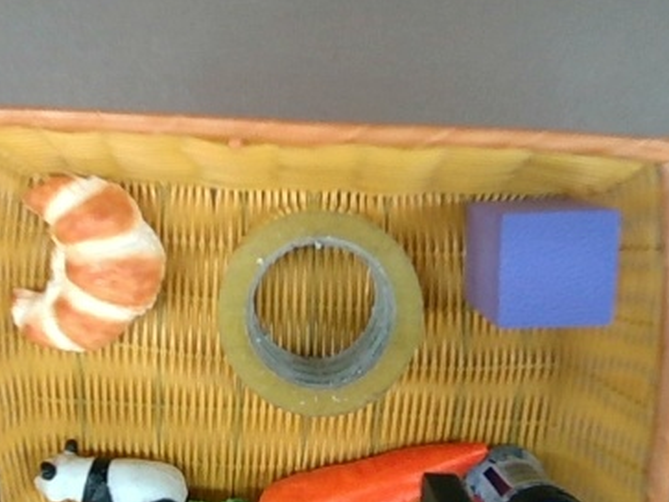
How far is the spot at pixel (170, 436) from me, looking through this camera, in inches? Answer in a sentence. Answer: I'd say 17.2 in.
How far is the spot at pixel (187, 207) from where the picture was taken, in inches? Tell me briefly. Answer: Somewhere near 16.4 in.
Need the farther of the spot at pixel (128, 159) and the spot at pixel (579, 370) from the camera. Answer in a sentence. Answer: The more distant is the spot at pixel (579, 370).
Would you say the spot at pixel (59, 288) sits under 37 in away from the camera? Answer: yes
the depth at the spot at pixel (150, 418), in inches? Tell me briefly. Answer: About 17.0 in.
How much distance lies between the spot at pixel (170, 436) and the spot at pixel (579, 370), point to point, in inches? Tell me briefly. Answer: Close to 9.9 in.
